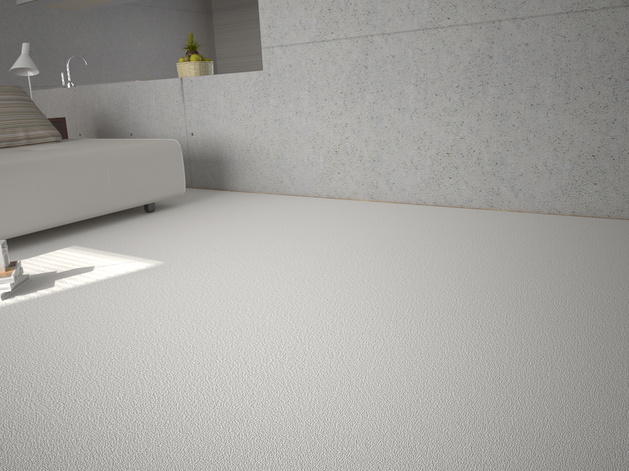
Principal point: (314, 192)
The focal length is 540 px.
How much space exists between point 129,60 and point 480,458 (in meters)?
8.34

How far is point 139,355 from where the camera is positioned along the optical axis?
5.85ft

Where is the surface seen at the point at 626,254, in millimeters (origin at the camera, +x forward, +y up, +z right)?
(2510, -290, 1444)

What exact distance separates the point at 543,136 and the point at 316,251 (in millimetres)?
1596

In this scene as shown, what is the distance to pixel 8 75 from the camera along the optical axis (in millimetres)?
6926

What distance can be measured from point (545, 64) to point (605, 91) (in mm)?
366

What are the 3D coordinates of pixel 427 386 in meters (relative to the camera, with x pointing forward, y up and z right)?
(1.50, -0.54, 0.31)

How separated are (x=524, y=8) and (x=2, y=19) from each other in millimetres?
6390

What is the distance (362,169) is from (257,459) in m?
2.94

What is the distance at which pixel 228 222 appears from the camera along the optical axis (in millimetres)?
3603

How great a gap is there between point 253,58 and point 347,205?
6.25m

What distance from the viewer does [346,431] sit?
1.33 m

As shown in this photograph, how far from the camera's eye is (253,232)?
331 centimetres

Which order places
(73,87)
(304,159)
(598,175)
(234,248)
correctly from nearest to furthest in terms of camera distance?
(234,248)
(598,175)
(304,159)
(73,87)

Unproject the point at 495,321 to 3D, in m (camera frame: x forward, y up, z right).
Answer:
(1.89, -0.45, 0.63)

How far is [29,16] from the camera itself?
710 centimetres

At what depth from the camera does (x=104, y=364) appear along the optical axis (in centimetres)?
173

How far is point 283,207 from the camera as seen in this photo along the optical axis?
3.97 m

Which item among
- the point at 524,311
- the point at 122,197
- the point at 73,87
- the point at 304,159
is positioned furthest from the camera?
the point at 73,87

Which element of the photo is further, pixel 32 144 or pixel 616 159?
pixel 32 144

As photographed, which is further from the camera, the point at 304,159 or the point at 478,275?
the point at 304,159

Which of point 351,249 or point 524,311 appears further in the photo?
point 351,249

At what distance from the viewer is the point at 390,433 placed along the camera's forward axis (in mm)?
1311
